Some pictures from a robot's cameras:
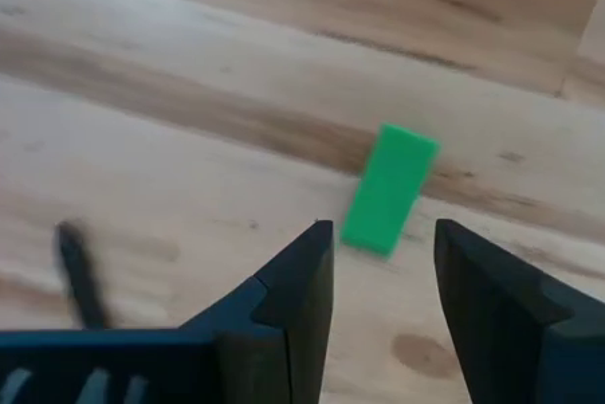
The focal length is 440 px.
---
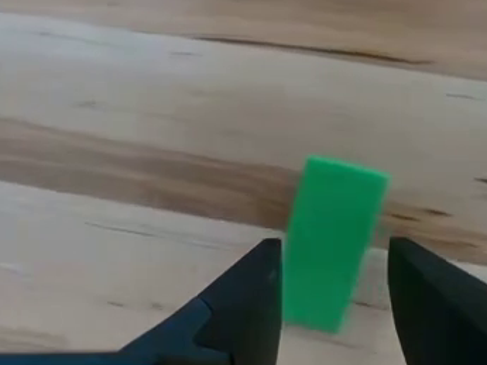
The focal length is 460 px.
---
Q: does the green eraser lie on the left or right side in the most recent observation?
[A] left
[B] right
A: B
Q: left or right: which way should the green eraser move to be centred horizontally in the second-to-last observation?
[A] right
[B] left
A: B
